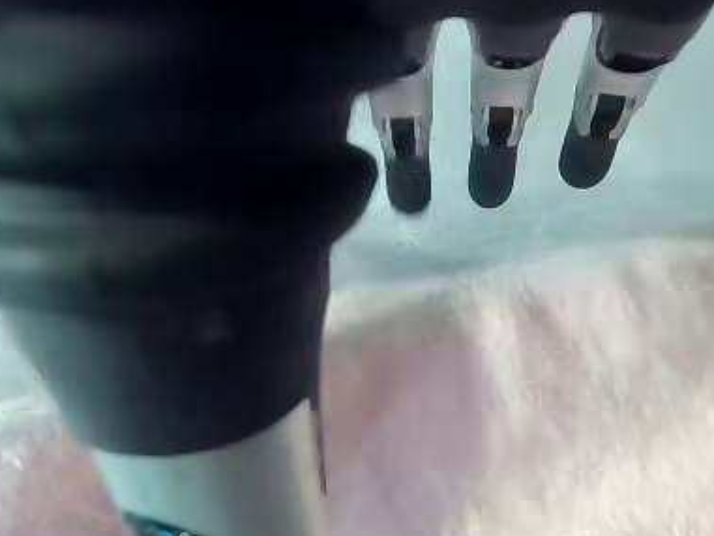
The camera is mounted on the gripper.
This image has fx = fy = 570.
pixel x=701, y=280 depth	20.1cm
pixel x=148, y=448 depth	6.2cm
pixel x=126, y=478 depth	6.4cm
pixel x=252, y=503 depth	6.9cm
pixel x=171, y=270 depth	5.4cm
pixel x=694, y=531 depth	18.5cm
